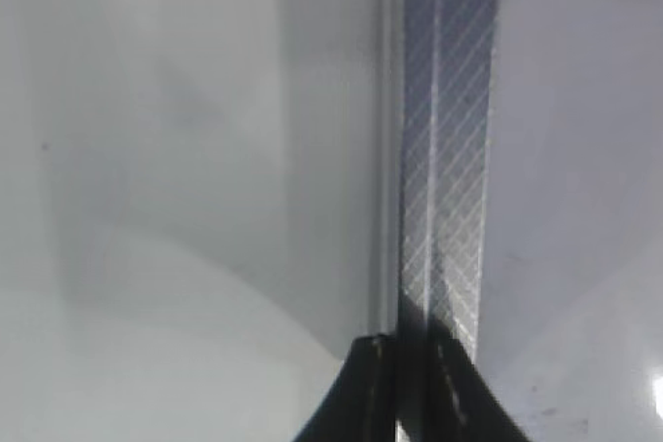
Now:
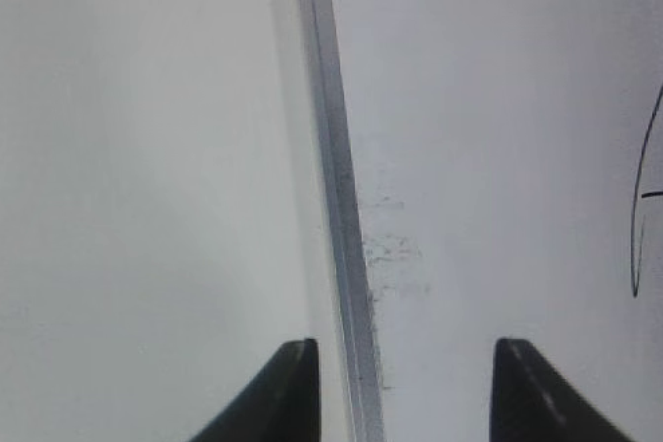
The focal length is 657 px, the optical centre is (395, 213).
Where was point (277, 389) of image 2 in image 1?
on the gripper
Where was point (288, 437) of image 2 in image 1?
on the gripper
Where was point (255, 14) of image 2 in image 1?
out of view
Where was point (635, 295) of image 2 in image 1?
out of view
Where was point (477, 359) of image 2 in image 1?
out of view
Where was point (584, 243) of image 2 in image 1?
out of view
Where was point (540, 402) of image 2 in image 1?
on the gripper
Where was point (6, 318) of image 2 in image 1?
out of view
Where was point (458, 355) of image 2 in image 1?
out of view
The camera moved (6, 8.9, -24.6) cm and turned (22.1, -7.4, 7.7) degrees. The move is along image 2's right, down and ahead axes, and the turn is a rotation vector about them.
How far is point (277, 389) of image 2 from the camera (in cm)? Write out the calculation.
Match in image 1: it moves with the camera, so can't triangulate
Depth: about 9.6 cm
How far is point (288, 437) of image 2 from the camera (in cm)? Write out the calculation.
Match in image 1: it moves with the camera, so can't triangulate
Depth: about 8.9 cm
